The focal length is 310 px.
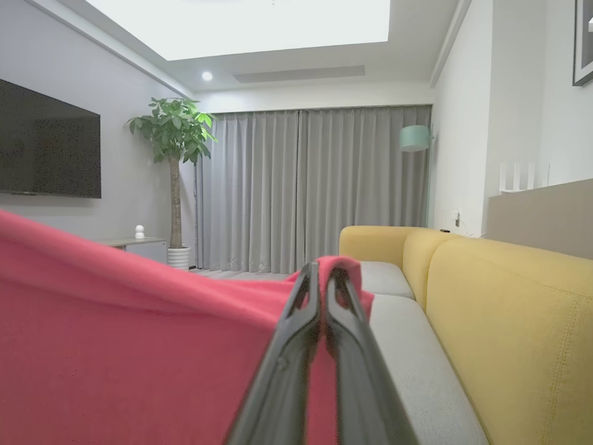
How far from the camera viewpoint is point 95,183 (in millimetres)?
2718

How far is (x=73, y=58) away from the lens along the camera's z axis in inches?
104.57

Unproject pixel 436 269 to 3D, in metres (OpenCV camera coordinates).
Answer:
(0.646, 0.215, 1.348)

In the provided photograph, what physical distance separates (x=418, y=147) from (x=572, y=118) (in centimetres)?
182.3

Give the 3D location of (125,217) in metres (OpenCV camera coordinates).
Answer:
(-1.656, -0.039, 3.088)

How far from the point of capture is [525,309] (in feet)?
1.729

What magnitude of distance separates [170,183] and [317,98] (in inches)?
80.01

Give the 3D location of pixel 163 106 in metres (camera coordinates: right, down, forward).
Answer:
(-1.373, -1.194, 3.348)

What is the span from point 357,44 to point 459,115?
1329 mm

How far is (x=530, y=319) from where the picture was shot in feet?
1.646

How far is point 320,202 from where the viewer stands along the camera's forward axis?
3.880 metres

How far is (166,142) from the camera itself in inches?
129.46

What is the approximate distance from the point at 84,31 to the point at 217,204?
2127mm

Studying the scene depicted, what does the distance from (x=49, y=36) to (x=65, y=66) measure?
0.214m

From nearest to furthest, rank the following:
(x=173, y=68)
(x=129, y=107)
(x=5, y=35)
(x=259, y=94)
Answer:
(x=5, y=35), (x=129, y=107), (x=173, y=68), (x=259, y=94)

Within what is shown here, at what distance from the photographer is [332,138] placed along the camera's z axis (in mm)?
3840

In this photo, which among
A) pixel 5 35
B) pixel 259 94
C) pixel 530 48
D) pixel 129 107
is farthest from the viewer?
pixel 259 94

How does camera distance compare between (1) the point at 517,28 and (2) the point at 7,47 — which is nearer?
(1) the point at 517,28

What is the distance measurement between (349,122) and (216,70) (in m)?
1.658

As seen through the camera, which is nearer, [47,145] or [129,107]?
[47,145]

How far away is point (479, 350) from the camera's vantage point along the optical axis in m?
0.699

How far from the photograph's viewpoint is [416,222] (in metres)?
3.594
